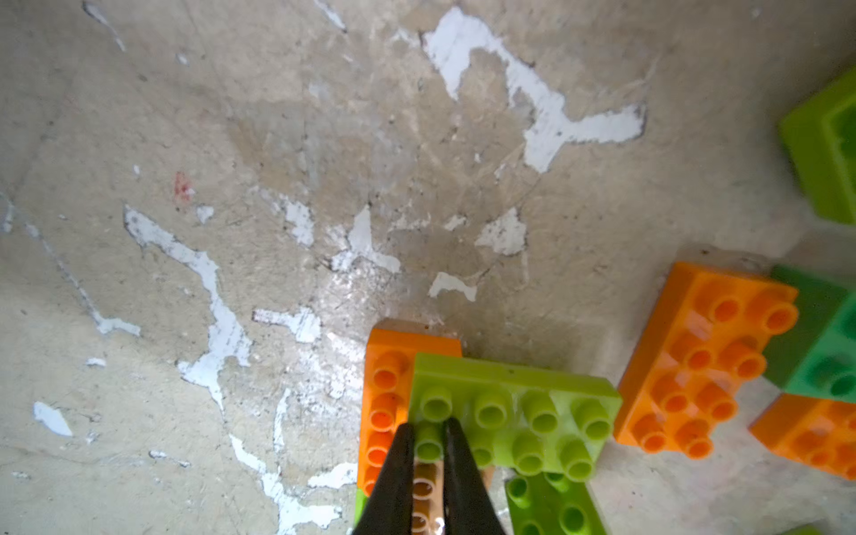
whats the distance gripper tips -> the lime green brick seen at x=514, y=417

1.1 inches

